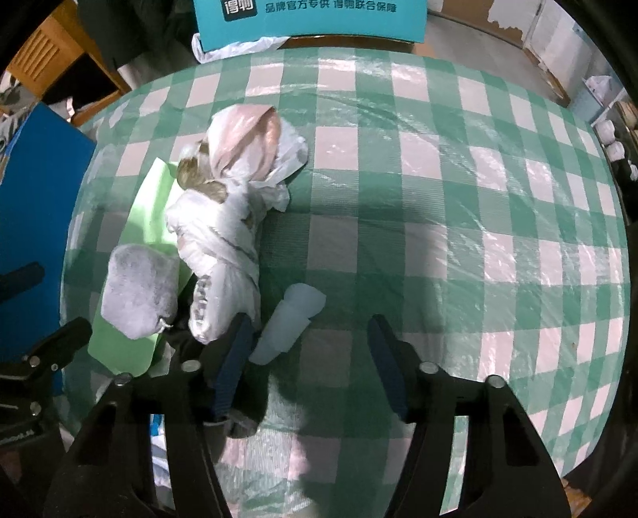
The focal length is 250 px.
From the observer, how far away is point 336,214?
15.1 cm

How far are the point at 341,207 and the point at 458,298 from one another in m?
0.095

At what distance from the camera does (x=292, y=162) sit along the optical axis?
14.5cm

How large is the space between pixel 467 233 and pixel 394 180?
0.200 ft

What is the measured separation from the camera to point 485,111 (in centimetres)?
13.9

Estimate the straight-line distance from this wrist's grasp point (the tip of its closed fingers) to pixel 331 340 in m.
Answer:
0.018

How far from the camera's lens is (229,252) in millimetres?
116

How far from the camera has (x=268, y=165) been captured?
0.133 meters

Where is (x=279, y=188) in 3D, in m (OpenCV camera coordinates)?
(-0.018, -0.042, 0.144)

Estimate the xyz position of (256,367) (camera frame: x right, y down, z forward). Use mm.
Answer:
(-32, 67, 137)

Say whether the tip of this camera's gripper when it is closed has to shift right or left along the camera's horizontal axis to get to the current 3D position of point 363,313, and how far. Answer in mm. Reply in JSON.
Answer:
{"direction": "right", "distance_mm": 30}

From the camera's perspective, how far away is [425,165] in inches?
5.80

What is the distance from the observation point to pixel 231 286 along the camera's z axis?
11.3 cm

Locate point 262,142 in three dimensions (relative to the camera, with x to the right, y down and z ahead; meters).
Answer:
(-0.027, -0.067, 0.130)

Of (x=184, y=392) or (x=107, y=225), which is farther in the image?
(x=107, y=225)

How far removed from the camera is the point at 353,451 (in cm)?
11.4

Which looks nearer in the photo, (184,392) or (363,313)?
(184,392)

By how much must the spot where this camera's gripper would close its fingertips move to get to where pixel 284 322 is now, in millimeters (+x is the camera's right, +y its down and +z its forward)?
(-15, 0, 5)

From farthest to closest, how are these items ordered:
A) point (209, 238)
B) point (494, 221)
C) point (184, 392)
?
point (494, 221)
point (209, 238)
point (184, 392)

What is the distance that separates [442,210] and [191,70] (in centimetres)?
25.8

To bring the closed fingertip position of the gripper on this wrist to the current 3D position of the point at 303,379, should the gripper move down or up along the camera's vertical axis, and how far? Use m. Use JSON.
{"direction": "down", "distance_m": 0.036}

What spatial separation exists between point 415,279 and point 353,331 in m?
0.049

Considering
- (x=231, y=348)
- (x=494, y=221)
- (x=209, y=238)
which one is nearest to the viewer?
(x=231, y=348)

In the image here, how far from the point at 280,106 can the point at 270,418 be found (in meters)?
0.217

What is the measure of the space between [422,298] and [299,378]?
0.088 m

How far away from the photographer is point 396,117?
0.151 meters

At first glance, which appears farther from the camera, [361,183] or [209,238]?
[361,183]
